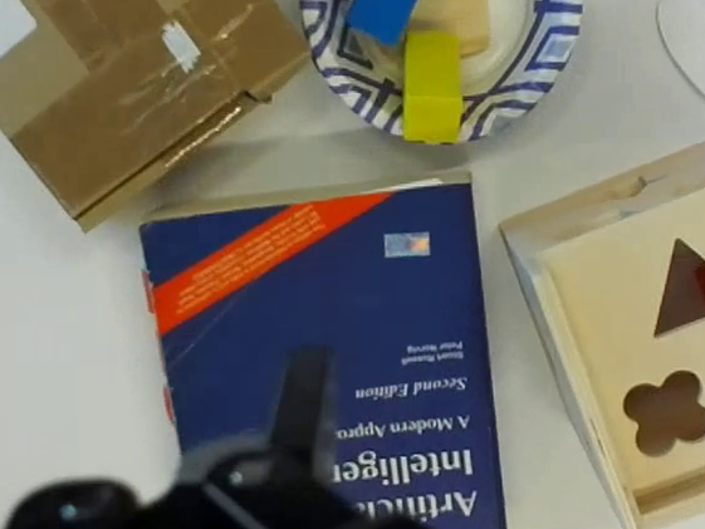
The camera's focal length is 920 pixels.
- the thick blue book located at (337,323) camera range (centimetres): 52.0
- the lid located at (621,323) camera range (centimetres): 42.2
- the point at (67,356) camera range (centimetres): 58.0
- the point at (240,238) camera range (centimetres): 51.1
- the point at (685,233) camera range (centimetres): 41.4
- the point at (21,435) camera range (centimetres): 59.3
